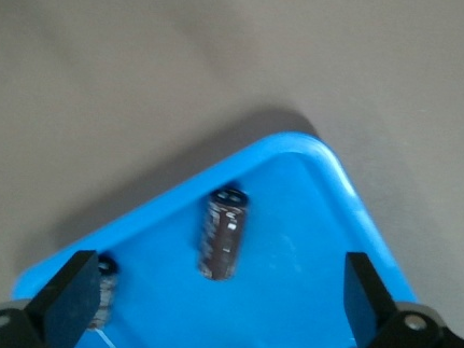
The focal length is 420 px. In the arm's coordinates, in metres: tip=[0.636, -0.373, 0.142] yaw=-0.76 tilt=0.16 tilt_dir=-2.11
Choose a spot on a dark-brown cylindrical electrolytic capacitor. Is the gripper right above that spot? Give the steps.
Dark-brown cylindrical electrolytic capacitor: at (226, 214)
Spot straight below the gripper: (225, 169)
Error right in the image ~ -0.001 m
Error up in the image ~ -0.034 m
Image right, in the arm's axes = (cos(yaw), sin(yaw)) = (cos(-0.76), sin(-0.76)) = (0.725, -0.689)
Image up, in the arm's axes = (-sin(yaw), cos(yaw)) = (0.689, 0.725)
Move = error right * image right + error up * image up = -0.001 * (0.725, -0.689) + (-0.034) * (0.689, 0.725) = (-0.024, -0.024) m
New position = tip + move = (0.636, -0.373) + (-0.024, -0.024) = (0.612, -0.397) m
Length of the move = sqrt((-0.024)**2 + (-0.024)**2) = 0.034 m
Lined up (within 0.02 m)? 0.034 >= 0.02, so no
